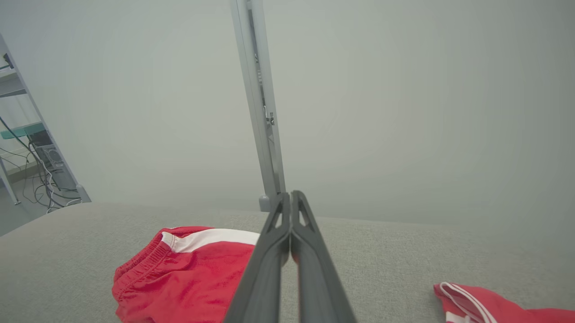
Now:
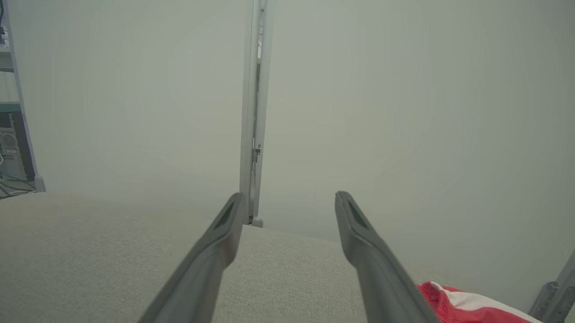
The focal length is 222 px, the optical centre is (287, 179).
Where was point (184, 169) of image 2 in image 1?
[203, 157]
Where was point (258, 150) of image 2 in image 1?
[271, 120]
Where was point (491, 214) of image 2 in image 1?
out of view
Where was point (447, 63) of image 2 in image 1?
out of view
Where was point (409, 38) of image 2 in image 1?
out of view
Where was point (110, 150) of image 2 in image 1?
[131, 149]
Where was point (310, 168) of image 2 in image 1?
[340, 132]
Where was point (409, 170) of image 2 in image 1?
[479, 111]
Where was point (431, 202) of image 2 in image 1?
[515, 151]
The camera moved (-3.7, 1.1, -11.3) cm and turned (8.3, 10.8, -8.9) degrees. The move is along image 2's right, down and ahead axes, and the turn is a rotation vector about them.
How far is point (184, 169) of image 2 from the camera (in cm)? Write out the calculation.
Same point in image 1: (203, 157)
Lens distortion: small
With the camera's turn undone = (203, 157) rotated by (-8.3, -10.8, 8.9) degrees = (154, 171)
Shift in x = 154 - 184 = -30 px
Pixels from centre = 154 - 287 = -133 px
Depth = (focal length · move right - pixels from centre · move ahead) / shift = (222 · (-3.7) - (-133) · (-11.3)) / (-30) = (-821.4 - 1502.9) / (-30) = -2324.3 / (-30) = 77.5 cm
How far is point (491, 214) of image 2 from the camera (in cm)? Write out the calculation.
Same point in image 1: out of view, so can't triangulate
Estimated depth ≈ 59.9 cm
